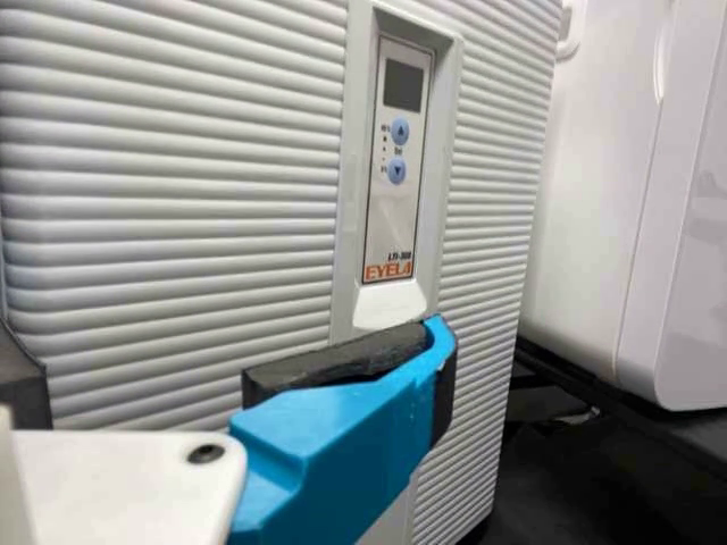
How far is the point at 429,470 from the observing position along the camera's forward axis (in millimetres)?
314

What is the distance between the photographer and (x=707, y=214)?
11.81 inches

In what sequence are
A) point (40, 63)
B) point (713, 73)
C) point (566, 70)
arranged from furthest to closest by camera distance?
point (566, 70) → point (713, 73) → point (40, 63)

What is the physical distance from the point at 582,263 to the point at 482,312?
96 mm

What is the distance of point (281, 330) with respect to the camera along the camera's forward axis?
0.705 ft

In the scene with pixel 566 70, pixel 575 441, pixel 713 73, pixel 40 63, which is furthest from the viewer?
pixel 575 441

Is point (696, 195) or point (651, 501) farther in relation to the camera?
point (651, 501)

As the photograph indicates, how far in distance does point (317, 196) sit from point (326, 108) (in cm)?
3.6

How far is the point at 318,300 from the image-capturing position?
0.741ft

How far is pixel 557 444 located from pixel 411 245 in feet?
1.202

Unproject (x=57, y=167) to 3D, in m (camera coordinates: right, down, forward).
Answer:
(-0.089, -0.030, 0.151)

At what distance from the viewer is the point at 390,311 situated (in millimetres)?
259

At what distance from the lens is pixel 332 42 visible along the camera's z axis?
8.11 inches

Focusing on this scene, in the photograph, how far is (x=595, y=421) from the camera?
573 millimetres

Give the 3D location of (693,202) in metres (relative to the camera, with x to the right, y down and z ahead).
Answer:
(0.193, -0.038, 0.297)

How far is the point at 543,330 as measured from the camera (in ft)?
1.310

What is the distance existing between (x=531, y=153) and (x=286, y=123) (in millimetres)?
191

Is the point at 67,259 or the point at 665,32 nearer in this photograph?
the point at 67,259

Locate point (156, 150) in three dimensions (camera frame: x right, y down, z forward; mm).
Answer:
(-67, -39, 168)

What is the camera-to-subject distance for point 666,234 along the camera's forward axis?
309 mm

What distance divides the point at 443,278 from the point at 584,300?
13.7 cm

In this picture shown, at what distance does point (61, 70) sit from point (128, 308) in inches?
2.93

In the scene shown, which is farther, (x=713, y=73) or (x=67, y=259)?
(x=713, y=73)
